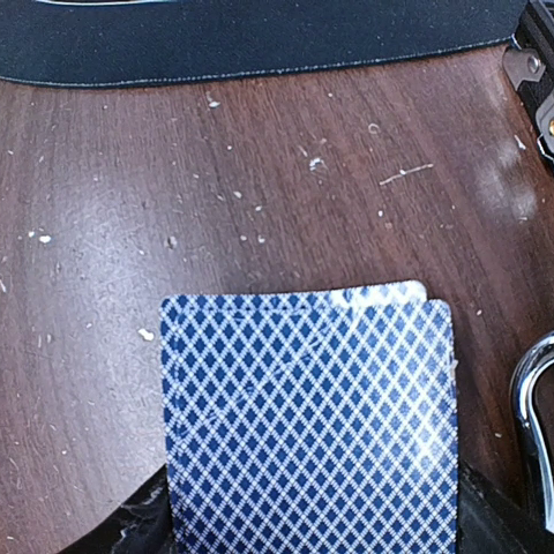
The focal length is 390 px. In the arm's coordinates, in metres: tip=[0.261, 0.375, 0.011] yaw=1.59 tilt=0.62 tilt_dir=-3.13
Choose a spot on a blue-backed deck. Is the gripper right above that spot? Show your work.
Blue-backed deck: pixel (309, 428)
Spot straight below the gripper: (315, 484)
Gap right in the picture ≈ -0.001 m
Gap up in the picture ≈ 0.020 m
Picture right, in the arm's axes = (cos(yaw), sin(yaw)) = (cos(1.59), sin(1.59)) = (-0.019, 1.000)
Picture up, in the arm's axes = (-sin(yaw), cos(yaw)) = (-1.000, -0.019)
Move = gap right · picture right + gap up · picture up = -0.001 · (-0.019, 1.000) + 0.020 · (-1.000, -0.019) = (-0.020, -0.001) m
Target = tip + move = (0.261, 0.375) + (-0.020, -0.001) = (0.241, 0.374) m
Distance to move = √((-0.020)² + (-0.001)²) = 0.02002 m
Lined up (within 0.02 m)? 0.02002 ≥ 0.02, so no
